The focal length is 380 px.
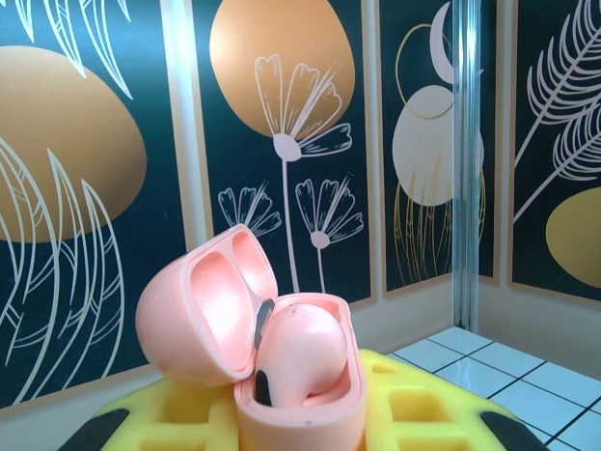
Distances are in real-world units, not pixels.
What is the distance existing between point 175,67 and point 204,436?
54.9cm

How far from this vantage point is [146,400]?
68 millimetres

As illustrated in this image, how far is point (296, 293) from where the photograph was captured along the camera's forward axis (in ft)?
2.180

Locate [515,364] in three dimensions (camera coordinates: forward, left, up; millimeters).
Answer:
(683, -389, -251)

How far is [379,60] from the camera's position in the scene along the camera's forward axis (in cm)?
71.1

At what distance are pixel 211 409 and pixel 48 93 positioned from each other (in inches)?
20.23

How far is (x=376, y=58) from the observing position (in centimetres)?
70.6

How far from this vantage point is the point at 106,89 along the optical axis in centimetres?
48.1

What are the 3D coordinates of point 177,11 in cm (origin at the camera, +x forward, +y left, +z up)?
(51.6, 16.7, 29.1)

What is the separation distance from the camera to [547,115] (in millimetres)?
708

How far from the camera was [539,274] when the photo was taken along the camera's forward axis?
2.489 ft

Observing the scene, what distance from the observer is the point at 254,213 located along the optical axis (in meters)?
0.607

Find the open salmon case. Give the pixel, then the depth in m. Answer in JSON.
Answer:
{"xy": [282, 380], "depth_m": 0.064}

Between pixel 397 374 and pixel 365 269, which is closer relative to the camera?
pixel 397 374

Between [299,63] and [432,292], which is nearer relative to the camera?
[299,63]

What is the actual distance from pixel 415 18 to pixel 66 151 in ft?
2.180

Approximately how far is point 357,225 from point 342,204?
5.4cm
